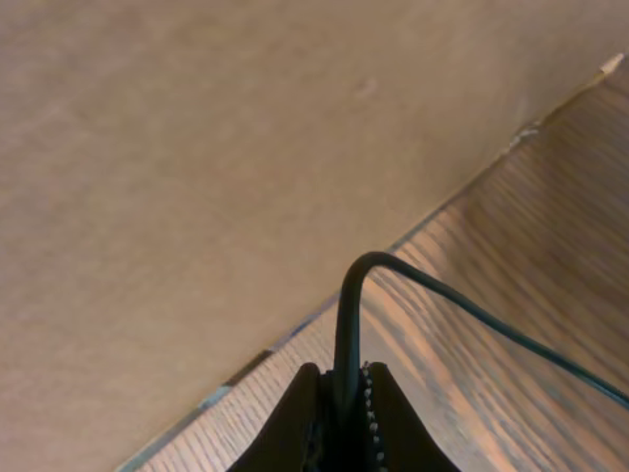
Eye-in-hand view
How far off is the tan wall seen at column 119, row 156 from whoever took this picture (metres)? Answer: about 0.103 metres
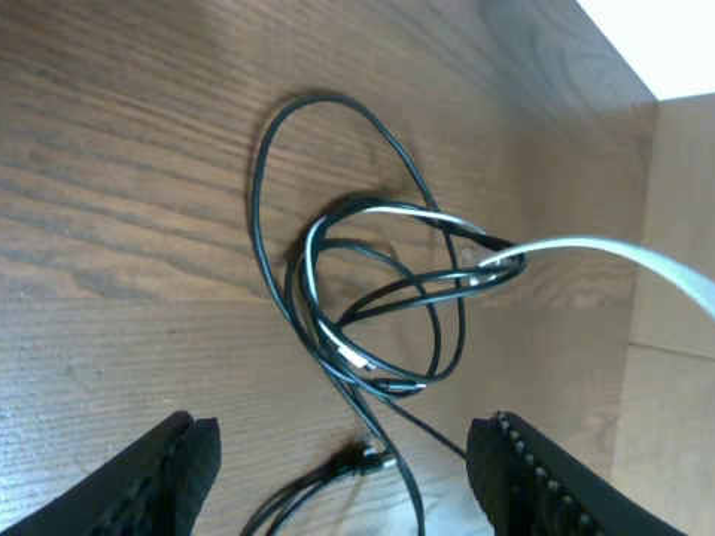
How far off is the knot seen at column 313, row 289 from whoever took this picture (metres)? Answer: about 0.298 metres
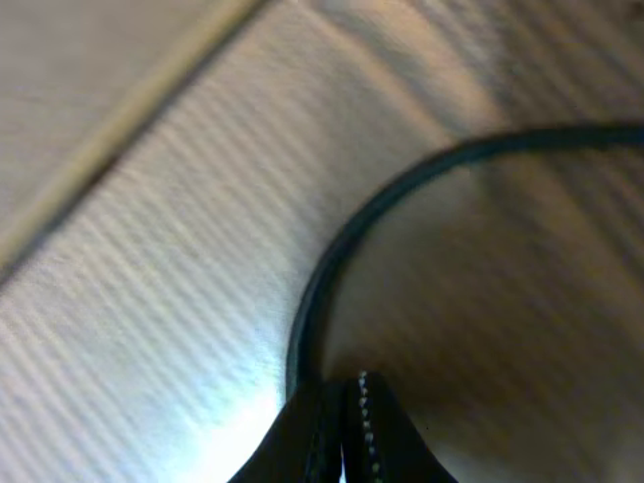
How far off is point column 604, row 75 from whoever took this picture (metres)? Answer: about 0.092 metres
